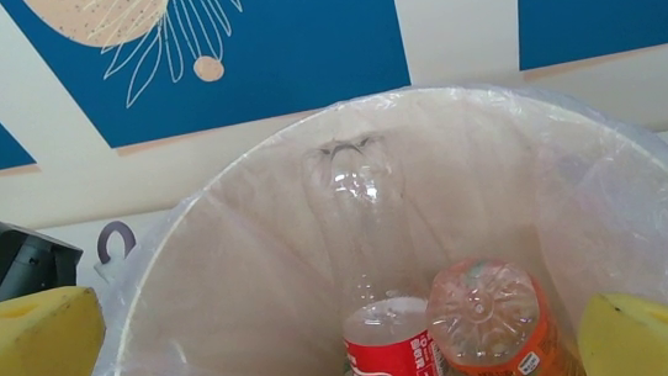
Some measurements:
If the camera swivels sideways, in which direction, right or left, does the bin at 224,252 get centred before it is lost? left
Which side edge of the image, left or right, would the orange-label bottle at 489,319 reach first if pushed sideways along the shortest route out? right
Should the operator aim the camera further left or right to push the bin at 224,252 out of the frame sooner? right
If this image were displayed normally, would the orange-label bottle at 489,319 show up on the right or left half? right
